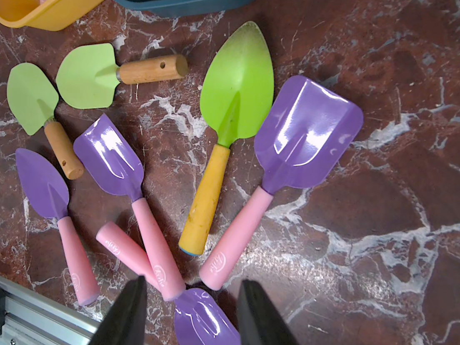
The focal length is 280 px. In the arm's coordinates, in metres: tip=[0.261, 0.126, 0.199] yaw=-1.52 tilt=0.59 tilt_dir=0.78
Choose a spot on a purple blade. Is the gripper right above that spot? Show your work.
Purple blade: pixel (207, 338)
Where the gripper would land: (273, 183)
Gap right in the image ~ -0.064 m
Gap up in the image ~ -0.160 m
Image right, in the arm's axes = (cos(yaw), sin(yaw)) = (cos(-1.52), sin(-1.52)) = (0.051, -0.999)
Image up, in the arm's axes = (-sin(yaw), cos(yaw)) = (0.999, 0.051)
Move = gap right * image right + gap up * image up = -0.064 * (0.051, -0.999) + (-0.160) * (0.999, 0.051) = (-0.163, 0.056) m
Target = tip + move = (0.261, 0.126) + (-0.163, 0.056) = (0.098, 0.182) m
Distance to move = sqrt((-0.163)**2 + 0.056**2) = 0.172 m
Lined up (within 0.02 m)? 0.172 >= 0.02, so no
